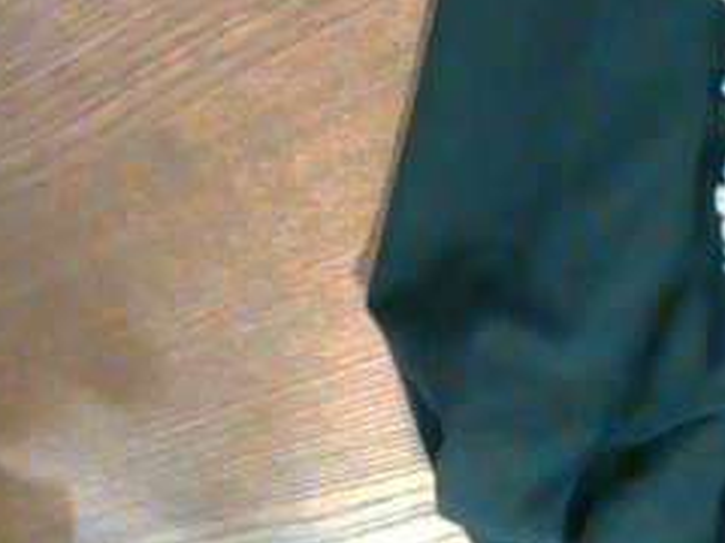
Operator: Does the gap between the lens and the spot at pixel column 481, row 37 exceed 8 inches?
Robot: yep
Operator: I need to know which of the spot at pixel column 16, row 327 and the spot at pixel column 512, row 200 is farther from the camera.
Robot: the spot at pixel column 16, row 327
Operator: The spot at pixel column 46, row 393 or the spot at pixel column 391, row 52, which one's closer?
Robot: the spot at pixel column 391, row 52
